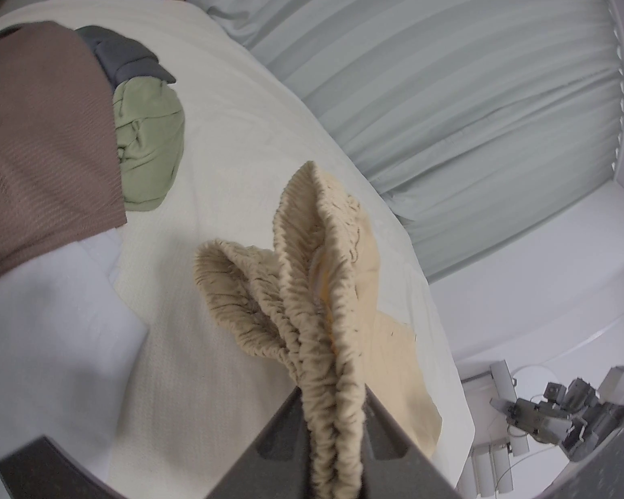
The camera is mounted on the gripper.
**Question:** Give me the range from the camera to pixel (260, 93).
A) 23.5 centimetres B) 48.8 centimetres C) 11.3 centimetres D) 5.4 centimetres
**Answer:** B

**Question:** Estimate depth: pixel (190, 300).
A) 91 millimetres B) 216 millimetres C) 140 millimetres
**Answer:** C

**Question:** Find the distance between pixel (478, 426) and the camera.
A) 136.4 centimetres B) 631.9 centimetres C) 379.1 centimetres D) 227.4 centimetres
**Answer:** A

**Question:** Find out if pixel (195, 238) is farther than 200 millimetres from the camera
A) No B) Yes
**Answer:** A

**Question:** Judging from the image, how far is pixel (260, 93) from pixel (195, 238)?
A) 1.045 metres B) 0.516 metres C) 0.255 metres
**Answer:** B

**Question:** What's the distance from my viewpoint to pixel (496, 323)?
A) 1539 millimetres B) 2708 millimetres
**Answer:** A

